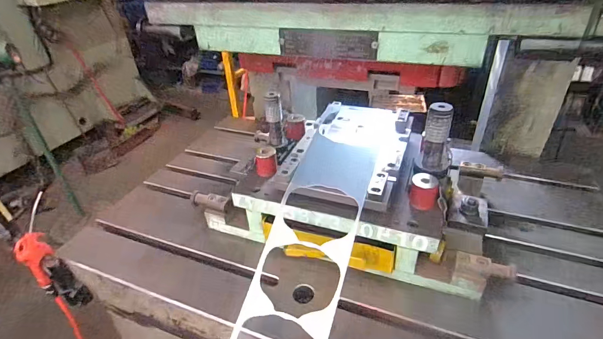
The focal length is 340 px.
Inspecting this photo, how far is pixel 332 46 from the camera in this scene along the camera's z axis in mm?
501

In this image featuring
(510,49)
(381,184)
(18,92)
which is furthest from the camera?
(18,92)

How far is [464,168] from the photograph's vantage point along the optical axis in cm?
88.3

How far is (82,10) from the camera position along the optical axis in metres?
2.326

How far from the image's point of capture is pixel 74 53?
2.394m

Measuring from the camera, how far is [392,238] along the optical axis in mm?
654

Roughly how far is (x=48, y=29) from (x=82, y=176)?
0.964m

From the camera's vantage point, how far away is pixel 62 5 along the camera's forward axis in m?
2.194

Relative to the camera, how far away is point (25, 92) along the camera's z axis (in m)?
2.091

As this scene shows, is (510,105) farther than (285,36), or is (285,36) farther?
(510,105)

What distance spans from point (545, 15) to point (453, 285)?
485 mm

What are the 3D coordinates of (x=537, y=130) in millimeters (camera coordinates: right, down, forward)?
(674, -111, 980)

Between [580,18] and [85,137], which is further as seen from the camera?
[85,137]

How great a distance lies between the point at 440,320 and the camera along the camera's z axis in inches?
26.57

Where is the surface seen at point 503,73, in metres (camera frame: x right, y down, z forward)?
(0.563, -0.267, 0.954)

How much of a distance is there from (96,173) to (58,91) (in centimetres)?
60.6

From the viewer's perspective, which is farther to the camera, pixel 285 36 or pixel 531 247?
pixel 531 247

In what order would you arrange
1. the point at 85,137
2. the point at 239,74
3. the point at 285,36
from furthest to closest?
the point at 85,137 > the point at 239,74 > the point at 285,36

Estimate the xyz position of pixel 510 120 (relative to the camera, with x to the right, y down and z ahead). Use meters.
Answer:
(0.611, -0.144, 1.003)

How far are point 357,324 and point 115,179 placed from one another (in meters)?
2.476

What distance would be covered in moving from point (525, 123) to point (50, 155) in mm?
2558

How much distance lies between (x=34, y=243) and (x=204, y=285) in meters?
0.396

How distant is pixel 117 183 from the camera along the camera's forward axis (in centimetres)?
257.1
